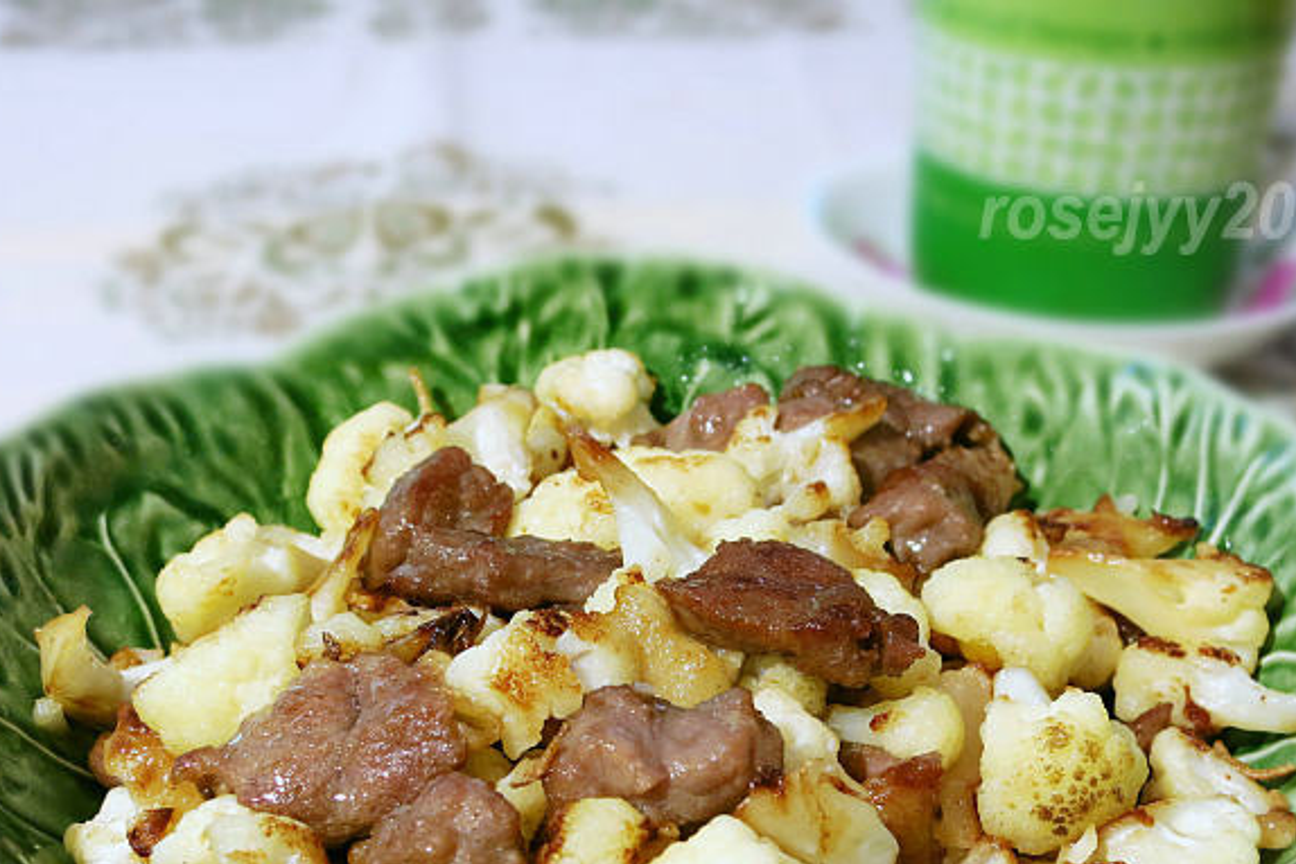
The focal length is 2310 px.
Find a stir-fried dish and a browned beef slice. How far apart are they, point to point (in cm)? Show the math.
Stir-fried dish: at (676, 729), depth ≈ 31.8 cm
Browned beef slice: at (337, 747), depth ≈ 32.6 cm
Offset across the image ≈ 4.8 cm
Depth offset = 32.6 - 31.8 = 0.8 cm
Distance = sqrt(offset across the image^2 + depth offset^2) = sqrt(4.8^2 + 0.8^2) = 4.9 cm
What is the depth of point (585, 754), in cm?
31.8
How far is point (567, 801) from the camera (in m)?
0.318
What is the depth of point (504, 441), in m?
0.393
